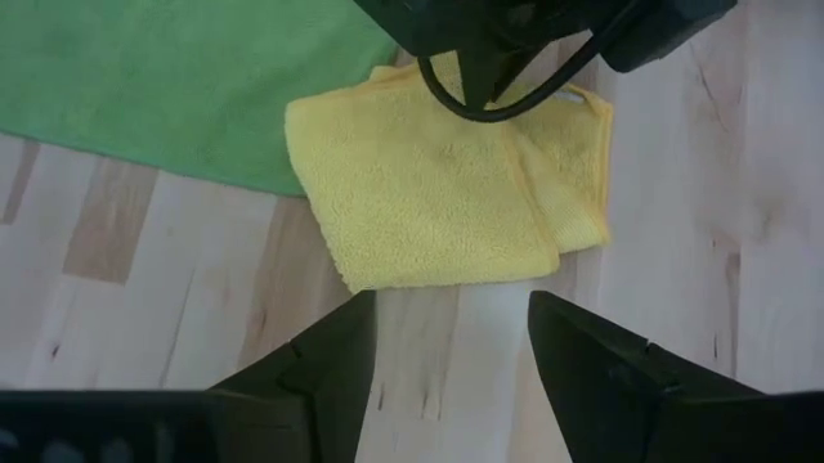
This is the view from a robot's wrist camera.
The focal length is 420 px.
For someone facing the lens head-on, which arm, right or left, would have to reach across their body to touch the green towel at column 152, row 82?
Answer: Left.
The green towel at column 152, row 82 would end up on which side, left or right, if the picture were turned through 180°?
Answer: Right.
